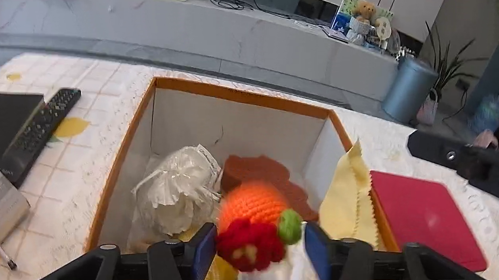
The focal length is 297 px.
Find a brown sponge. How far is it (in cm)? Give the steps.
Position in the image: (256, 166)
Endpoints: (224, 169), (305, 192)
Size in pixels = √((305 - 224)² + (192 - 169)²) = 84 px
True size ≈ 8.7 cm
Depth = focal length · true size / size in pixels = 297 · 8.7 / 84 = 30.8 cm
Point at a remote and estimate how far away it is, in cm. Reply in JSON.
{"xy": [43, 131], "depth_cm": 30.3}
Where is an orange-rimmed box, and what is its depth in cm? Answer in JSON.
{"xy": [244, 96], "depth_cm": 29.8}
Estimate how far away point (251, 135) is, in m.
0.328
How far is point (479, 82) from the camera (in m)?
1.936
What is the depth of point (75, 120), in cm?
35.3
